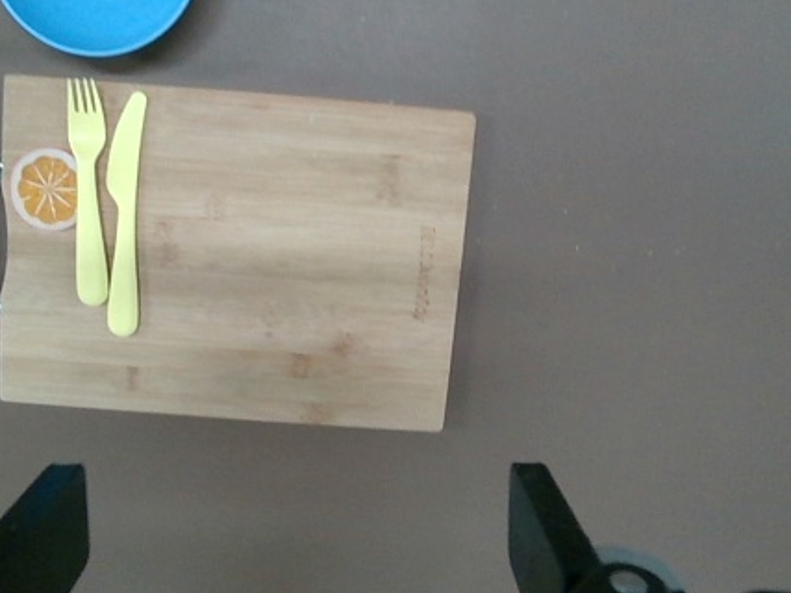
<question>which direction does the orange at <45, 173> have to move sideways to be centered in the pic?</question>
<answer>right</answer>
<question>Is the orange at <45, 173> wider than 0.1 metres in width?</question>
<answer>nope</answer>
